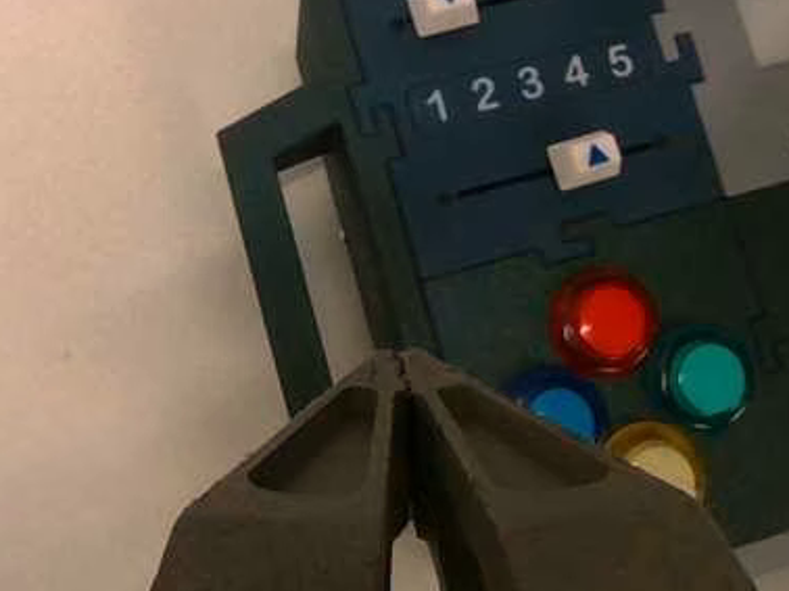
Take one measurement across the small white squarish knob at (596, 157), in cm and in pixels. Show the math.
Physical size ≈ 2.0 cm
Edges: (553, 170), (621, 150)
Size in pixels = √((621 − 553)² + (170 − 150)²) = 71 px
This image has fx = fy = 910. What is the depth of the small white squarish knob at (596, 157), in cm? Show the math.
Depth = focal length × physical size ÷ size in pixels = 910 × 2.0 ÷ 71 = 25.6 cm
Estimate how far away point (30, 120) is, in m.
0.35
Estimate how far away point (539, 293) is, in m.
0.27
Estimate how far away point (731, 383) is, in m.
0.26
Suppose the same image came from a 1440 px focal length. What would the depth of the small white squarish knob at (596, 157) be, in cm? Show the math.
Depth = focal length × physical size ÷ size in pixels = 1440 × 2.0 ÷ 71 = 40.6 cm
